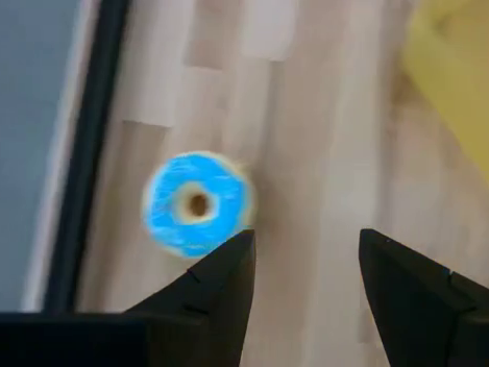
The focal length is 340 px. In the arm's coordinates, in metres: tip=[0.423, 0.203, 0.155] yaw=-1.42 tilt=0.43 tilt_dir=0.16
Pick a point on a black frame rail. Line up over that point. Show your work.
Black frame rail: at (83, 148)
Spot straight below the gripper: (293, 221)
Error right in the image ≈ -0.164 m
Error up in the image ≈ 0.058 m
Image right, in the arm's axes = (cos(yaw), sin(yaw)) = (cos(-1.42), sin(-1.42)) = (0.150, -0.989)
Image up, in the arm's axes = (-sin(yaw), cos(yaw)) = (0.989, 0.150)
Move = error right × image right + error up × image up = -0.164 × (0.150, -0.989) + 0.058 × (0.989, 0.150) = (0.033, 0.171) m
Target = tip + move = (0.423, 0.203) + (0.033, 0.171) = (0.456, 0.374) m
Distance to move = √(0.033² + 0.171²) = 0.174 m
Lined up to begin with (within 0.02 m)? 0.174 ≥ 0.02, so no
